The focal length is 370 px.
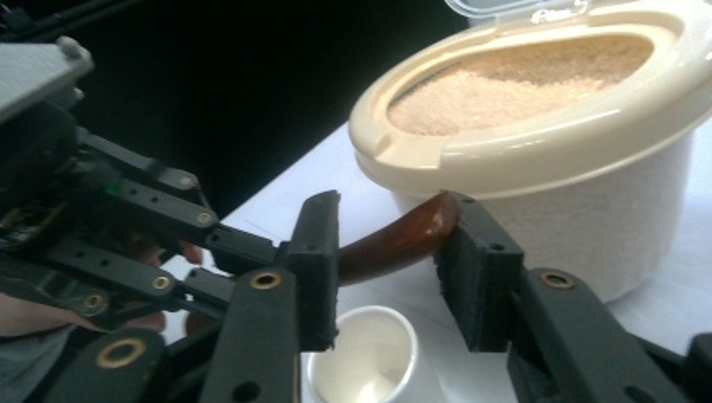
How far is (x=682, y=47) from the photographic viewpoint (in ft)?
0.512

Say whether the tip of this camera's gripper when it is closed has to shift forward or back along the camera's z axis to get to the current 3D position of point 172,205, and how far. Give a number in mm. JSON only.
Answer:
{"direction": "forward", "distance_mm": 45}

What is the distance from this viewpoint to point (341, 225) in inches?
16.48

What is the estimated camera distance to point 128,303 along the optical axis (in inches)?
5.45

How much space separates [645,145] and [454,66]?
0.165m

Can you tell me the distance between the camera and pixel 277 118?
4.291 feet

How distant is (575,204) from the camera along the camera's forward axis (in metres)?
0.166

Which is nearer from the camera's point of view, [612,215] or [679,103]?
[679,103]

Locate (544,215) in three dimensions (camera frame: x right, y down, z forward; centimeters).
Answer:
(8.9, 0.7, 17.1)

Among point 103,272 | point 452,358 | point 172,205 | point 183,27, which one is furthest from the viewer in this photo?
point 183,27

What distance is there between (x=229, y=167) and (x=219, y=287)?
3.788 feet

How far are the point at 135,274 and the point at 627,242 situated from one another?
227mm

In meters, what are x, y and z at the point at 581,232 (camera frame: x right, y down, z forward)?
(0.110, 0.015, 0.176)

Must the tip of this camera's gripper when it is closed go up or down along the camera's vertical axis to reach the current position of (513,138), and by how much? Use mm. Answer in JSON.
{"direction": "up", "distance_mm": 32}

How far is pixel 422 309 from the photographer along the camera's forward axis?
0.946 feet

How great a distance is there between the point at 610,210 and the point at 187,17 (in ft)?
3.894

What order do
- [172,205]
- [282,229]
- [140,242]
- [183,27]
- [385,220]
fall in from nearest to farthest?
1. [172,205]
2. [140,242]
3. [385,220]
4. [282,229]
5. [183,27]

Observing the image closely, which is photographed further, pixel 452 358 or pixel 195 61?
pixel 195 61

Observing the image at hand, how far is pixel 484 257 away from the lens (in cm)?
7.3

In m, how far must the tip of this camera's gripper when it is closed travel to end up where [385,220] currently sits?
0.285

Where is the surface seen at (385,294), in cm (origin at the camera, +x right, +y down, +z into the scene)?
(2.6, 8.1, 31.6)

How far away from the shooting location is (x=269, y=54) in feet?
4.056

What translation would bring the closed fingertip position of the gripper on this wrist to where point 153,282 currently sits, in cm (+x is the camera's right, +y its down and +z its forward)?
(-8.5, 2.5, 2.5)

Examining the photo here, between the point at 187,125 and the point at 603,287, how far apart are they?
1.142 meters

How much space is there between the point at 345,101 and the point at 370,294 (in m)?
1.267

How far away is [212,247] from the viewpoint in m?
0.150
